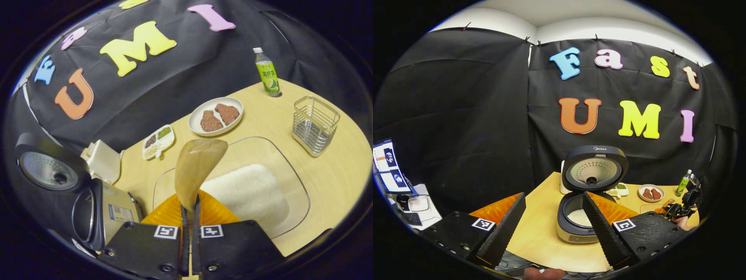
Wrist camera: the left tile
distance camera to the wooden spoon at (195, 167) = 8.5 cm
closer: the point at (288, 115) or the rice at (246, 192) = the rice at (246, 192)
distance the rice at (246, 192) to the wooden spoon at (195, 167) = 19.3 cm
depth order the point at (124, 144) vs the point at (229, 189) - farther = the point at (124, 144)
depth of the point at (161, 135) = 52.8 cm
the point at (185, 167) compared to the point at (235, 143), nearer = the point at (185, 167)
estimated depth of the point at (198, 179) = 8.9 cm
